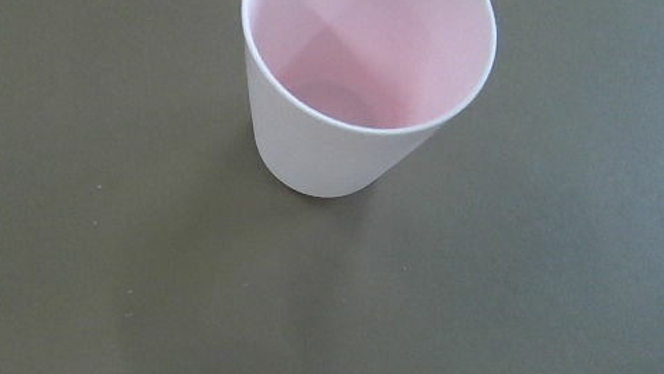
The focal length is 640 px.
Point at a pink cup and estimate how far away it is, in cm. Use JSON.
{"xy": [368, 21], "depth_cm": 23.9}
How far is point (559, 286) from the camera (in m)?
0.26
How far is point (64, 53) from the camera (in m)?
0.26
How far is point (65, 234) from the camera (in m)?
0.24
